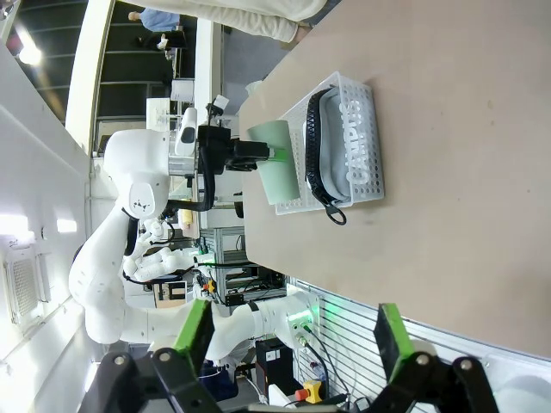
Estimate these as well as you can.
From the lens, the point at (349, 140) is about 43.9 centimetres away.
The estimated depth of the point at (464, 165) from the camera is 35.1 centimetres.
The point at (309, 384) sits 83.2 centimetres from the camera.
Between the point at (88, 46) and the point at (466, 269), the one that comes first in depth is the point at (466, 269).
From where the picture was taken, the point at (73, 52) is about 353.1 centimetres away.
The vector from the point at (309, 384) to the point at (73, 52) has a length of 498.0 centimetres.
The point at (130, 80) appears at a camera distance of 397.5 centimetres.
